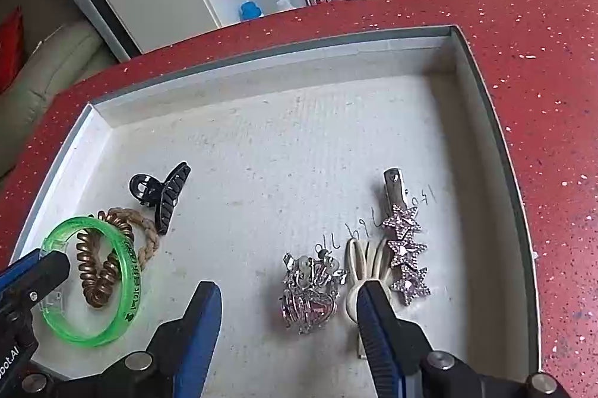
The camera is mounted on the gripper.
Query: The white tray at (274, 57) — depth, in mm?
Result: around 222 mm
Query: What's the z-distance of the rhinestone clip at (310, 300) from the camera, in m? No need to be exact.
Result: around 0.15 m
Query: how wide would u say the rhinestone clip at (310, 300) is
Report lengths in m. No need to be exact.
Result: around 0.02 m
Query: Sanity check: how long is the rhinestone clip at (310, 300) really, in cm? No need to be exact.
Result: around 3 cm
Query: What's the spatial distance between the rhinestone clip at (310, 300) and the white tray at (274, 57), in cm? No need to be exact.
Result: around 15 cm
